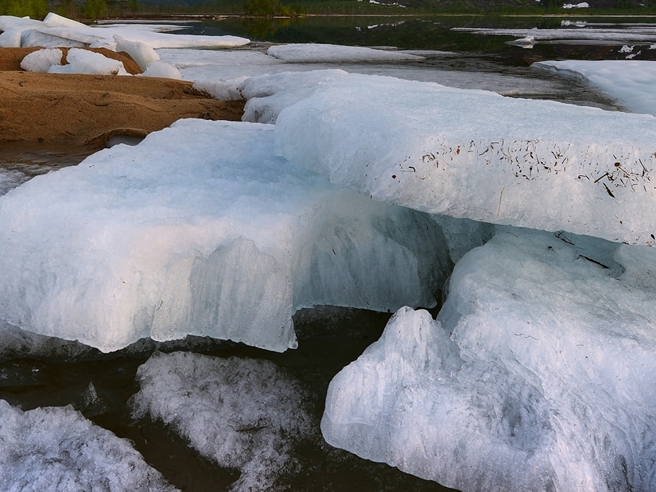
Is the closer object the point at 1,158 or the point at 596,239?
the point at 596,239

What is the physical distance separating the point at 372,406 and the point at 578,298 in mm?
1366

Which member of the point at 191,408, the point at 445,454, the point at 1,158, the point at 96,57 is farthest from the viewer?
the point at 96,57

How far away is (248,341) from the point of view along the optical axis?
3196 mm

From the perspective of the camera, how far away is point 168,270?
3122 millimetres

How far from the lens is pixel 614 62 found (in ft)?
52.1

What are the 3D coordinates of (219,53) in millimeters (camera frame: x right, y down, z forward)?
(-3878, -6916, 20550)

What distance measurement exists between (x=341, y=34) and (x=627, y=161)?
3743 cm

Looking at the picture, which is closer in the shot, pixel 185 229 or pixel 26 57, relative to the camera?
pixel 185 229

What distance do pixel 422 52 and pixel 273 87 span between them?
1348 centimetres

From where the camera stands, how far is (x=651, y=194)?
288 centimetres

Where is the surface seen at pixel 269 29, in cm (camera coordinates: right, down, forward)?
(-496, -1814, 4799)

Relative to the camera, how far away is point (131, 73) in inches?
513

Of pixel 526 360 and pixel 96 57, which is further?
pixel 96 57

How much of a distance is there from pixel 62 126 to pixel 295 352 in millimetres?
6356

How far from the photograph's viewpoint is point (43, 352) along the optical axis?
3.40m

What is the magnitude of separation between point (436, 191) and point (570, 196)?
65 cm

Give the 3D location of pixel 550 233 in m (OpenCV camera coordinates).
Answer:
(1.42, -0.10, 3.82)

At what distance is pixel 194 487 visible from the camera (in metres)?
2.58

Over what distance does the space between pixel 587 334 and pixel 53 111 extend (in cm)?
792

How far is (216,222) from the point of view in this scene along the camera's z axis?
3.21 m

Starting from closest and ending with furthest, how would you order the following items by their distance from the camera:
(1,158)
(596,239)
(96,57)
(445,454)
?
(445,454)
(596,239)
(1,158)
(96,57)

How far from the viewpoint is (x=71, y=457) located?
8.60 ft
